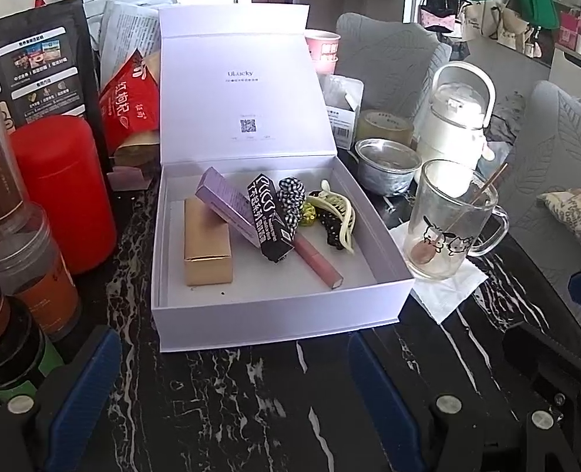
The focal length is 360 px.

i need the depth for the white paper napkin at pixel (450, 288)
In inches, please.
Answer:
14.5 inches
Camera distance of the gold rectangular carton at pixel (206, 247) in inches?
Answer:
12.9 inches
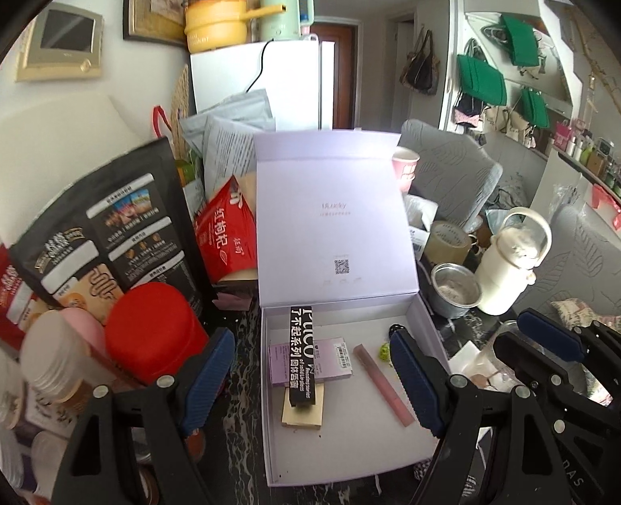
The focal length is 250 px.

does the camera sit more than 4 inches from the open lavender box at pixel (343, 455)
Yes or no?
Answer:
Yes
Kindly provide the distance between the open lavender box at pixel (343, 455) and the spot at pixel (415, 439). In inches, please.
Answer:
3.6 inches
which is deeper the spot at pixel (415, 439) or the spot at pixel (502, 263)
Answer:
The spot at pixel (502, 263)
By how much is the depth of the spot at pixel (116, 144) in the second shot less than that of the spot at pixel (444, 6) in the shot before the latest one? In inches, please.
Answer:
49.8 inches
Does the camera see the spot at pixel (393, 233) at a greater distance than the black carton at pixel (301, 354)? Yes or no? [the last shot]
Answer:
Yes
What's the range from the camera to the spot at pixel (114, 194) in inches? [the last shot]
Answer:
7.6 inches
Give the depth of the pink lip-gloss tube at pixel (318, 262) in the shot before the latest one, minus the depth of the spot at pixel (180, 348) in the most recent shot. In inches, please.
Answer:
7.1 inches
